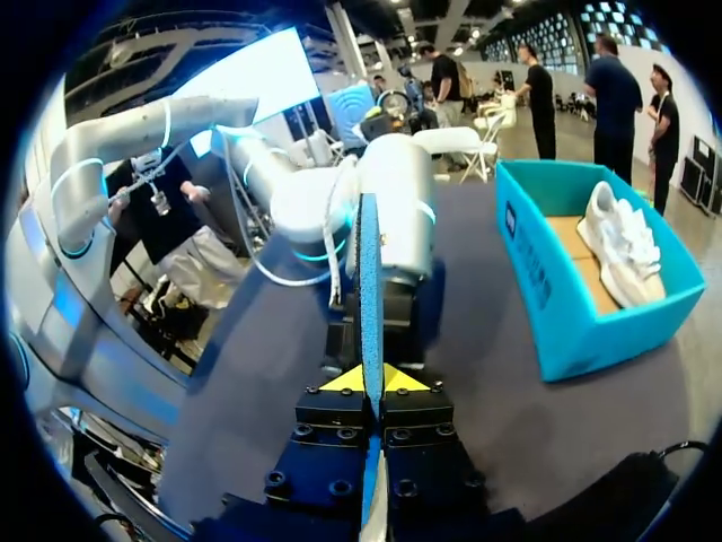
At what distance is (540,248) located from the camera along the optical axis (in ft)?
0.807

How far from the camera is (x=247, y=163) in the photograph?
1.214ft

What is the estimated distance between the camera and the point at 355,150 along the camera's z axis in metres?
2.840

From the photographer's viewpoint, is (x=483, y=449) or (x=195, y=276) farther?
(x=195, y=276)

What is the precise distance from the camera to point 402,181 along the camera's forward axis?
251mm

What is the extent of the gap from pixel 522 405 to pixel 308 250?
34.9 centimetres

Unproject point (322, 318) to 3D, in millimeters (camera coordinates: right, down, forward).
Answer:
(-96, 73, 408)

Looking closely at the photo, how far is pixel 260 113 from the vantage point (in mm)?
1240

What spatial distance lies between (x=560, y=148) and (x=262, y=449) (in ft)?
14.488

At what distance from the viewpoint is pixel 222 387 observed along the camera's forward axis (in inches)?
13.45

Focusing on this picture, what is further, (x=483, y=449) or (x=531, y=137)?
(x=531, y=137)

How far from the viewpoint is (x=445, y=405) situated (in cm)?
7.6

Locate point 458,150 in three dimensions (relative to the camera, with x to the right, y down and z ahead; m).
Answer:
(0.511, -0.788, 1.265)

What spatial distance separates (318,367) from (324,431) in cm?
28.9

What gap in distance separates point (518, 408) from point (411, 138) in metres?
0.366

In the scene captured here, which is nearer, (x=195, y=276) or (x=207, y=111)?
(x=207, y=111)

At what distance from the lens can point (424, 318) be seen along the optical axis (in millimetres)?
356

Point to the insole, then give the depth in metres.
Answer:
(369,282), 0.093 metres
